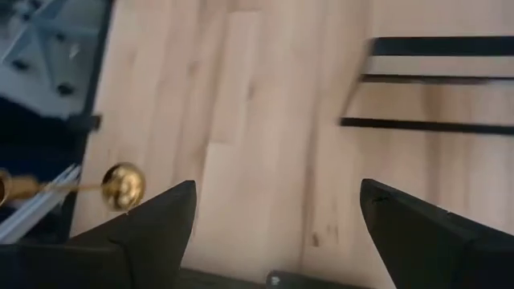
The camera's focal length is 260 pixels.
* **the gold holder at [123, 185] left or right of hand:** left
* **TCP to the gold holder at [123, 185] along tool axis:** 238 millimeters
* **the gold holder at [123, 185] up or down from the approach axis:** down
